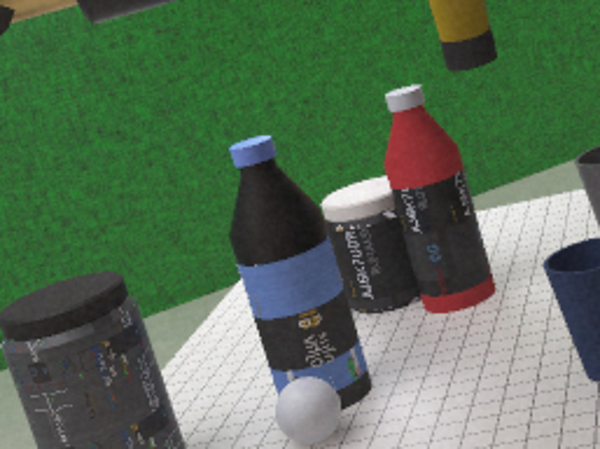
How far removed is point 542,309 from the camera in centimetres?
99.2

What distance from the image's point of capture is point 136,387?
0.87m

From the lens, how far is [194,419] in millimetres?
995

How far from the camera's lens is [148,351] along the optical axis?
884 mm

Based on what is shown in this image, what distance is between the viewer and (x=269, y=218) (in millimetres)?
895

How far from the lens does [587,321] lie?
0.81m

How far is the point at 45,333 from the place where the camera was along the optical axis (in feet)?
2.78
